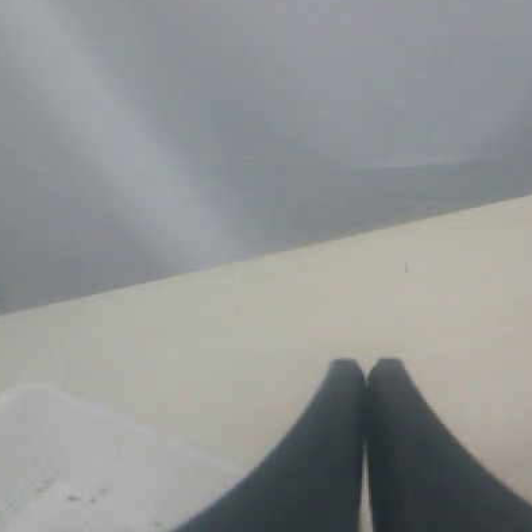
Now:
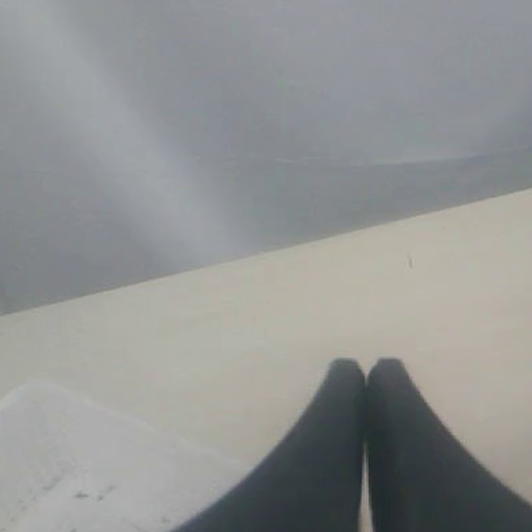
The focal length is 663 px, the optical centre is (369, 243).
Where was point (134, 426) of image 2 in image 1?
[127, 429]
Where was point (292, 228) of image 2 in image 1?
[288, 232]
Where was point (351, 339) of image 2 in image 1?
[346, 344]
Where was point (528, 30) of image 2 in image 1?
[526, 38]
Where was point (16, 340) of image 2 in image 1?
[10, 341]
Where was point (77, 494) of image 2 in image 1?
[69, 497]
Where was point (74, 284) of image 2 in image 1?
[69, 285]
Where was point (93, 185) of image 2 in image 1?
[90, 186]
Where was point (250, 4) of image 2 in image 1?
[250, 8]
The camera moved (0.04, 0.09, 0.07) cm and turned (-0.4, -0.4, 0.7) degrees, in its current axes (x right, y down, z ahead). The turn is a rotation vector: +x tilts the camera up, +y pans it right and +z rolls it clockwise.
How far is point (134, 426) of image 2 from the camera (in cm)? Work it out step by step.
In image 1: (127, 429)
Lens distortion: small
With the camera's turn undone = (127, 429) rotated by (0.4, 0.4, -0.7) degrees = (135, 426)
Disparity in x = 135 - 134 = 1 px, too small to triangulate
Estimated depth ≈ 42.0 cm
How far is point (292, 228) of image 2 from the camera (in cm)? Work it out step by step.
In image 1: (288, 232)
Lens distortion: small
With the camera's turn undone = (288, 232) rotated by (0.4, 0.4, -0.7) degrees = (293, 228)
Disparity in x = 293 - 292 = 1 px, too small to triangulate
Estimated depth ≈ 101.5 cm
